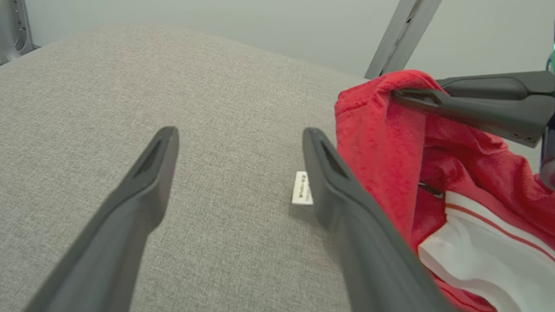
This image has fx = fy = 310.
- Depth estimate for pixel x=91, y=184, please. Report lengths in mm. Digits only.
= 210
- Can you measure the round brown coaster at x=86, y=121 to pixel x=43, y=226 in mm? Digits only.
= No round brown coaster in this image
- At which pixel can you see the garment, and how far away, in mm?
= x=383, y=155, 218 mm
- How do pixel x=128, y=247 and pixel x=0, y=212 compare, which is closer to the camera?
= pixel x=128, y=247
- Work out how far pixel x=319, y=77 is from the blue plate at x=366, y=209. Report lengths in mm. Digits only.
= Not in the image
